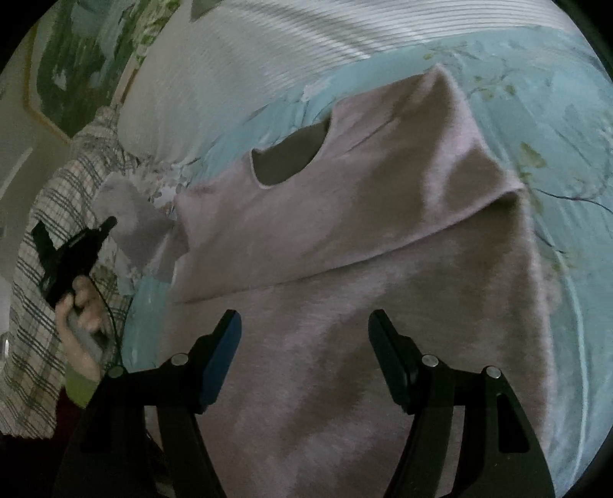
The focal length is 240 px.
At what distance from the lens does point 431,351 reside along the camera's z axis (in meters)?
0.109

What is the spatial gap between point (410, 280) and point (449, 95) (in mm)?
183

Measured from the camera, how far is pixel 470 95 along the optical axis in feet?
0.541

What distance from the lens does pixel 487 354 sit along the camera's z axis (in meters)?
0.084

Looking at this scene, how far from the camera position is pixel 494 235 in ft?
0.353

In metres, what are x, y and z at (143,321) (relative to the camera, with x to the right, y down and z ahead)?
(-0.357, 0.158, 0.422)

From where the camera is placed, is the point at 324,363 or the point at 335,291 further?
the point at 335,291

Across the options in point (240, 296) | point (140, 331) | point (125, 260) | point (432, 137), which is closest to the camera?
point (432, 137)

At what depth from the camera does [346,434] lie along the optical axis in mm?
116

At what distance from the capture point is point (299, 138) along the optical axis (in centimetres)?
32.3

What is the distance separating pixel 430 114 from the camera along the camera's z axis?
173 mm

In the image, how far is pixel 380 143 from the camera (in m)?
0.223

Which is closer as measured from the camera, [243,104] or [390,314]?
[390,314]

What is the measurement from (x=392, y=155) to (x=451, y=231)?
10.6cm

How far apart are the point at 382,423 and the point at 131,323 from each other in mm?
618

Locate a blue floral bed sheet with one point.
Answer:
[575, 134]

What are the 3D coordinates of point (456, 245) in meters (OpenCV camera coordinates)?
(0.098, -0.004, 0.127)
